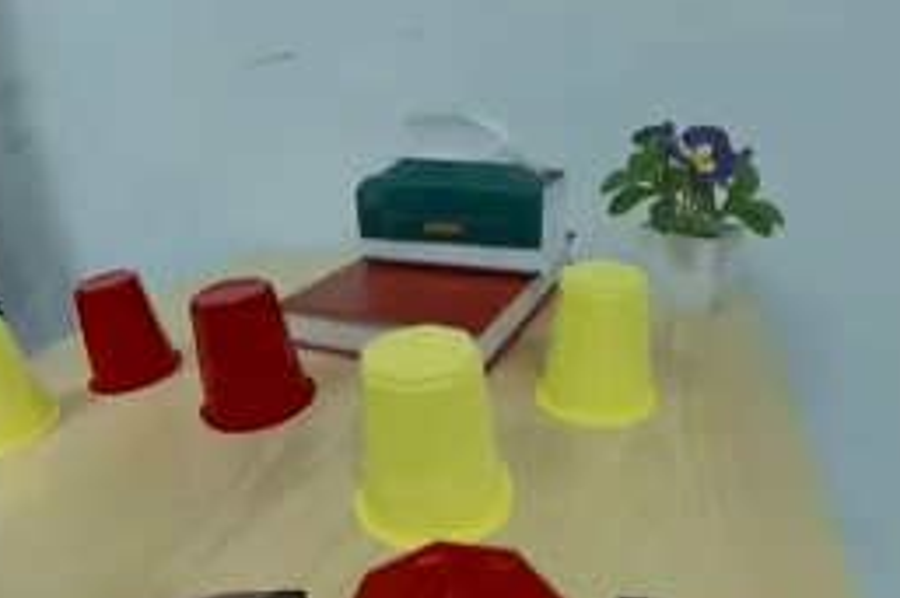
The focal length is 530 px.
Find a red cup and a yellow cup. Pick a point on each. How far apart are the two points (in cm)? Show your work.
Red cup: at (253, 379), depth ≈ 28.4 cm
Yellow cup: at (432, 477), depth ≈ 20.2 cm
Offset across the image ≈ 11.0 cm
Depth offset = 28.4 - 20.2 = 8.2 cm
Distance = sqrt(offset across the image^2 + depth offset^2) = sqrt(11.0^2 + 8.2^2) = 13.7 cm
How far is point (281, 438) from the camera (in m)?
0.284
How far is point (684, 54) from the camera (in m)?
0.445
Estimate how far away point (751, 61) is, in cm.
42.8
